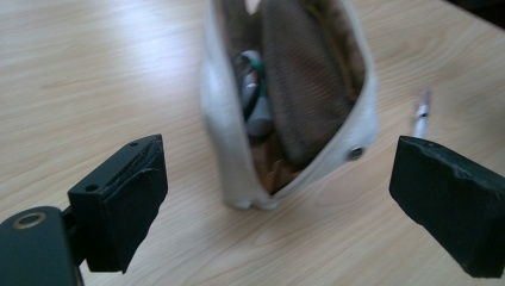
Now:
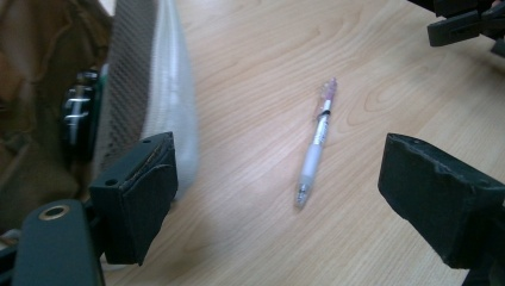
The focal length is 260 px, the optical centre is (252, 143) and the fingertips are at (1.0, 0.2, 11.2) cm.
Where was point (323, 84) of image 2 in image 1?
[417, 91]
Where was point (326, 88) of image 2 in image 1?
[423, 95]
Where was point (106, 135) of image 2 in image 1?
[280, 104]
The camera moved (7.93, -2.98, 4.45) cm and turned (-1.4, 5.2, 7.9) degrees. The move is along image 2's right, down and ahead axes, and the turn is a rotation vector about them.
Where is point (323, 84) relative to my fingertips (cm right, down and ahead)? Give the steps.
Match in image 1: (417, 91)
Lens distortion: small
Without the rotation = (417, 91) rotated by (1.4, -5.2, -7.9) degrees = (378, 67)
Parallax in x = 378 - 323 = 55 px
Pixels from centre = 378 - 252 = 126 px
Depth = (focal length × move right - pixels from centre × move ahead) / parallax = (260 × 7.93 - 126 × 4.45) / 55 = (2061.8 - 560.7) / 55 = 1501.1 / 55 = 27.3 cm
Right of the camera = (x - centre x) × depth / focal length = (323 - 252) × 27.3 / 260 = 7.5 cm
Down from the camera = (y - centre y) × depth / focal length = (84 - 143) × 27.3 / 260 = -6.2 cm
From the fingertips = (right, down, depth) - fingertips = (7.5, -6.2, 27.3) - (1.0, 0.2, 11.2) = (6.5, -6.4, 16.1) cm
Would closing now pinch that exact spot? no
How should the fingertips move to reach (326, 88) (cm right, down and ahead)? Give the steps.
Match in image 1: (423, 95)
Lens distortion: small
Without the rotation = (423, 95) rotated by (1.4, -5.2, -7.9) degrees = (384, 71)
Parallax in x = 384 - 326 = 58 px
Pixels from centre = 384 - 252 = 132 px
Depth = (focal length × move right - pixels from centre × move ahead) / parallax = (260 × 7.93 - 132 × 4.45) / 58 = (2061.8 - 587.4) / 58 = 1474.4 / 58 = 25.4 cm
Right of the camera = (x - centre x) × depth / focal length = (326 - 252) × 25.4 / 260 = 7.2 cm
Down from the camera = (y - centre y) × depth / focal length = (88 - 143) × 25.4 / 260 = -5.4 cm
From the fingertips = (right, down, depth) - fingertips = (7.2, -5.4, 25.4) - (1.0, 0.2, 11.2) = (6.2, -5.6, 14.2) cm
Would closing now pinch that exact spot? no
